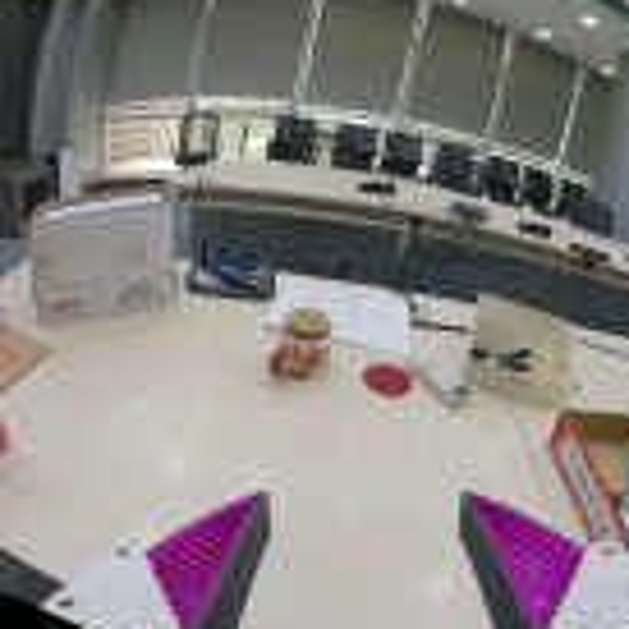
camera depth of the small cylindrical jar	0.64 meters.
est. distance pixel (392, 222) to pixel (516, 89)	4.61 meters.
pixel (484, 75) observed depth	4.51 meters.
